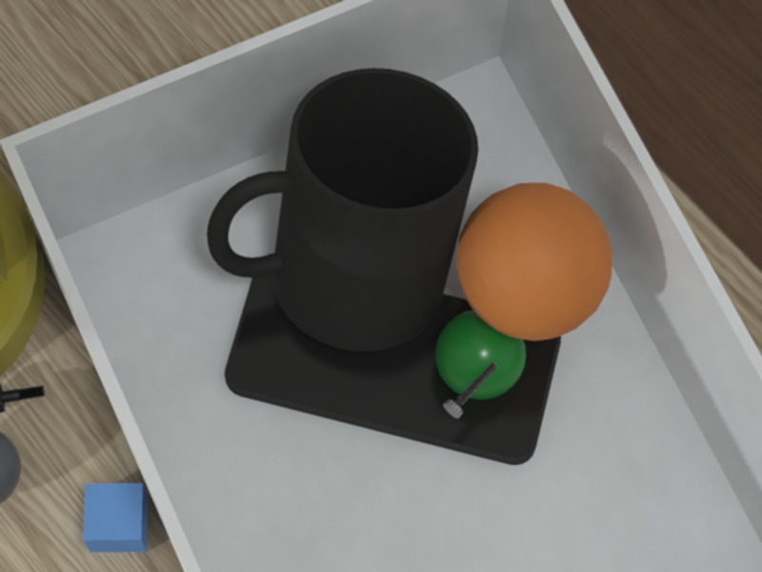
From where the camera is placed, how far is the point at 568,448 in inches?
36.53

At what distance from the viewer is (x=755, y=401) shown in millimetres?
837

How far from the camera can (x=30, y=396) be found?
928 mm

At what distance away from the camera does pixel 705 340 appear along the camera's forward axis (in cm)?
86.9

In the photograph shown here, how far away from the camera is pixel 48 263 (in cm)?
95.9

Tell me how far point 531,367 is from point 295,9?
0.233m

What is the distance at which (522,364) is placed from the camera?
0.904 meters

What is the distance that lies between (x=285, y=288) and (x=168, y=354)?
2.86 inches

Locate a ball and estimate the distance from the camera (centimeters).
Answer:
(475, 354), 89.1 centimeters

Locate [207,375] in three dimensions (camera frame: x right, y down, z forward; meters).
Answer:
(-0.085, 0.044, 0.937)

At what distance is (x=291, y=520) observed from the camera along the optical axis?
91.3cm

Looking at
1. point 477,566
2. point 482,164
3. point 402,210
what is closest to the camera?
point 402,210

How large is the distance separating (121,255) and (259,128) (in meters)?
0.094

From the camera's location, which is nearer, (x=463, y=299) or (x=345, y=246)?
(x=345, y=246)

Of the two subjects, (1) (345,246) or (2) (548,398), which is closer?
(1) (345,246)

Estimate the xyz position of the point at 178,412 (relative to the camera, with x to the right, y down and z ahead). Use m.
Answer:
(-0.098, 0.061, 0.931)

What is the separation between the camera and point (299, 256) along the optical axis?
0.883m

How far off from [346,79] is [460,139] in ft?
0.194
